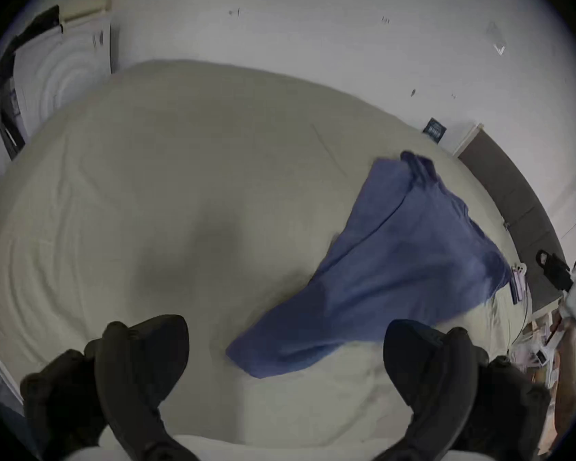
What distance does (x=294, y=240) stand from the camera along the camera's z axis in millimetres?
207

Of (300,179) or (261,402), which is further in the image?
(300,179)

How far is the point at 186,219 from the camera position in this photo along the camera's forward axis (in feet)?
0.605

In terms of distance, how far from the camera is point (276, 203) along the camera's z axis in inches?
9.00

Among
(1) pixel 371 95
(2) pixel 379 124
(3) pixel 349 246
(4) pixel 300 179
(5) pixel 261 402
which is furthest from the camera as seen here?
(1) pixel 371 95

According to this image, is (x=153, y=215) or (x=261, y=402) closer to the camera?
(x=261, y=402)

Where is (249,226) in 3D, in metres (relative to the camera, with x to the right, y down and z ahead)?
(-0.040, -0.005, 0.202)

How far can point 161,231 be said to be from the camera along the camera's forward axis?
0.169 meters

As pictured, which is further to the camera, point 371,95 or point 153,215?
point 371,95

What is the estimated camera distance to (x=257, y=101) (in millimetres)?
386

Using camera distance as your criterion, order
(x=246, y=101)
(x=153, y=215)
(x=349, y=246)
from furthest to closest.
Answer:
1. (x=246, y=101)
2. (x=349, y=246)
3. (x=153, y=215)

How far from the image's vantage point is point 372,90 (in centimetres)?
76.6

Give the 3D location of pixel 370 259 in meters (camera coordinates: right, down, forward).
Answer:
(0.102, 0.035, 0.223)

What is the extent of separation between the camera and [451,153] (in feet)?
3.315

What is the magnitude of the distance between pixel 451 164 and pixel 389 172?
0.750 m

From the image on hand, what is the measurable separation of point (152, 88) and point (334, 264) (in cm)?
60.4

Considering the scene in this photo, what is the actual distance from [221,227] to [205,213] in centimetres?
2.5

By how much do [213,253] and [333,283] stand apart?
0.125m

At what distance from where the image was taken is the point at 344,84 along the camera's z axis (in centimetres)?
75.5

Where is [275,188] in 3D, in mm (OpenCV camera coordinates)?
(-16, -54, 240)

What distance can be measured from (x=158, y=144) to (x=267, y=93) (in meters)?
0.346

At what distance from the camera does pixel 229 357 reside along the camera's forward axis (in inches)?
5.22

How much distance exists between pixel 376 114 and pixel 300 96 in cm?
37.8
